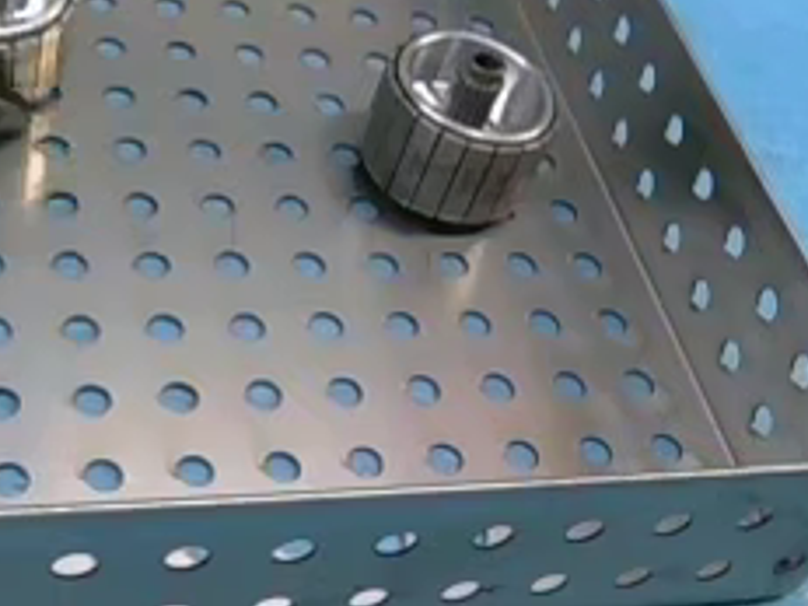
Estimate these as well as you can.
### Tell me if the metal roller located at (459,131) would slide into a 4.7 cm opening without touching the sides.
Yes

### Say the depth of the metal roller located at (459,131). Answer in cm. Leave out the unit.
25.2

